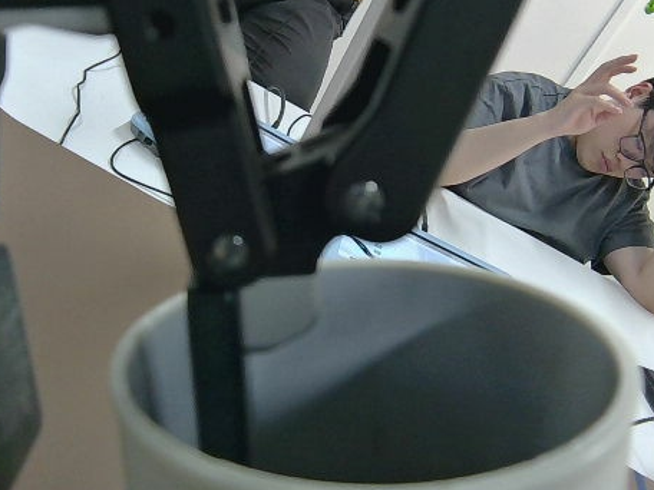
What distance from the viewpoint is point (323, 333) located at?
0.149m

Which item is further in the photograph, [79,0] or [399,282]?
[399,282]

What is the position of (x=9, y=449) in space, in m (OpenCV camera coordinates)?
(-0.059, 0.038, 0.125)

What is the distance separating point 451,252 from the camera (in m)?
1.026

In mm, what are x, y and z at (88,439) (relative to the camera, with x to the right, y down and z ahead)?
(-149, 121, 417)

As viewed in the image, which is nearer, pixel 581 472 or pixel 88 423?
pixel 581 472

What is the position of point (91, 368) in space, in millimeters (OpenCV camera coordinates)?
(-163, 85, 458)

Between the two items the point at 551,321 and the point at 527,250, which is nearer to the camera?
the point at 551,321

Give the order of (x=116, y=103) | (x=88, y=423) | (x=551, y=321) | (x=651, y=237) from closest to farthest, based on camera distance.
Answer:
(x=551, y=321), (x=88, y=423), (x=116, y=103), (x=651, y=237)

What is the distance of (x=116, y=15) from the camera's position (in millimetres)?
89

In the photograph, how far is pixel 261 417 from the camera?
0.481ft

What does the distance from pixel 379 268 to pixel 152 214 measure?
1.686ft

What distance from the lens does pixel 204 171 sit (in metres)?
0.100

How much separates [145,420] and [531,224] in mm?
1295

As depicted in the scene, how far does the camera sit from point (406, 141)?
0.104 m

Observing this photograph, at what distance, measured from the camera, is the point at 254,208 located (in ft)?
0.347

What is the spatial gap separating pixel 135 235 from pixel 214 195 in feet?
1.681

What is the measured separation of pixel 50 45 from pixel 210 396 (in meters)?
1.075

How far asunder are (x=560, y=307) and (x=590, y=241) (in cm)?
131.9

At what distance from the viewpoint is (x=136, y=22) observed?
0.293 feet

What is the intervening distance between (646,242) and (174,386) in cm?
137.6

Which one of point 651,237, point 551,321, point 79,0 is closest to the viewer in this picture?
point 79,0

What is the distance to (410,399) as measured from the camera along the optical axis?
15.2 centimetres
